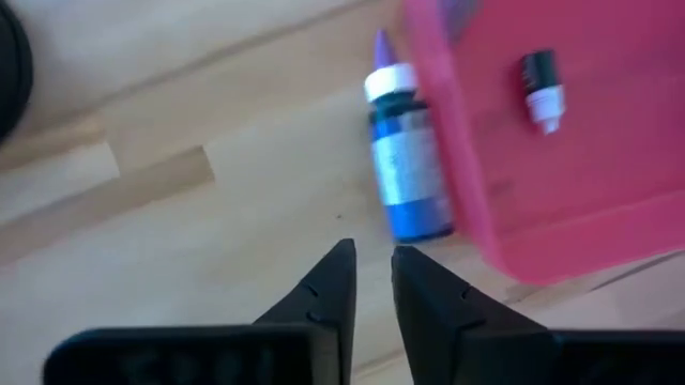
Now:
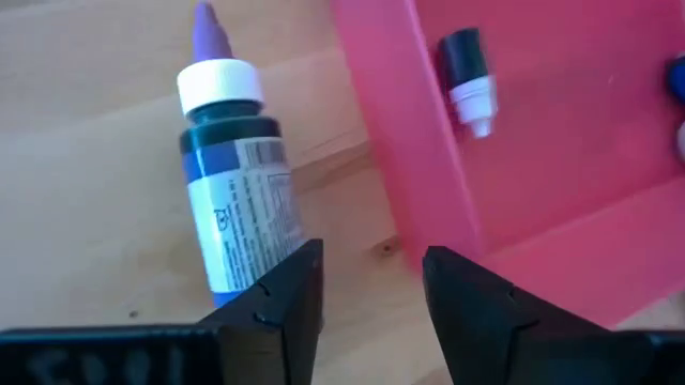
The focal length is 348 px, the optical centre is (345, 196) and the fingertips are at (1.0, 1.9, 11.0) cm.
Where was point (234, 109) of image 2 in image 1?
[398, 97]
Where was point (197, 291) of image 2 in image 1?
[377, 204]
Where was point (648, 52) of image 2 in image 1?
out of view
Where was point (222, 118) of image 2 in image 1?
[391, 102]
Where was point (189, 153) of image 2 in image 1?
[373, 124]
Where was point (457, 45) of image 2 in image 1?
[533, 63]
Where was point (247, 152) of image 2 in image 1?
[406, 122]
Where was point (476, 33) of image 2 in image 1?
[549, 54]
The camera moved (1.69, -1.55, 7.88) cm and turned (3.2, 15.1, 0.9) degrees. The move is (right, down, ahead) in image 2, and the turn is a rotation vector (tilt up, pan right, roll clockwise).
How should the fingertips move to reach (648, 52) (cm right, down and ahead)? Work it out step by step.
Same point in image 1: out of view, so can't triangulate
Estimated depth ≈ 22.9 cm
Right of the camera ≈ 20.2 cm
Down from the camera ≈ -9.6 cm
Offset = (right, down, depth) − fingertips = (20.2, -9.6, 22.9) − (1.0, 1.9, 11.0) = (19.2, -11.5, 11.9) cm
If I closed now, would that point be between the fingertips? no
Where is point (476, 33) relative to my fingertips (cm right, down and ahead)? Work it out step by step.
Same point in image 1: (549, 54)
Lens distortion: too large to triangulate
Estimated depth ≈ 16.7 cm
Right of the camera = (x − centre x) × depth ÷ focal length = (476 − 345) × 16.7 ÷ 348 = 6.3 cm
Down from the camera = (y − centre y) × depth ÷ focal length = (33 − 196) × 16.7 ÷ 348 = -7.8 cm
Offset = (right, down, depth) − fingertips = (6.3, -7.8, 16.7) − (1.0, 1.9, 11.0) = (5.3, -9.7, 5.7) cm
If I closed now, would that point be between the fingertips? no
